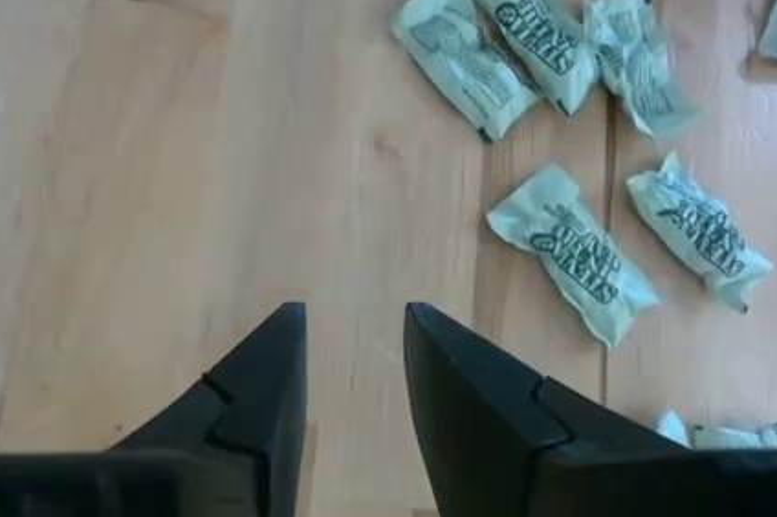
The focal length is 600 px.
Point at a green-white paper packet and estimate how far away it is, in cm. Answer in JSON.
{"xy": [541, 219], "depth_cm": 19.0}
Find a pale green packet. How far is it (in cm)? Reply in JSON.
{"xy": [438, 33], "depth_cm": 19.5}
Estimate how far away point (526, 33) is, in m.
0.198
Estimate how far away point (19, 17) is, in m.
0.183
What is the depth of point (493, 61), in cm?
19.5
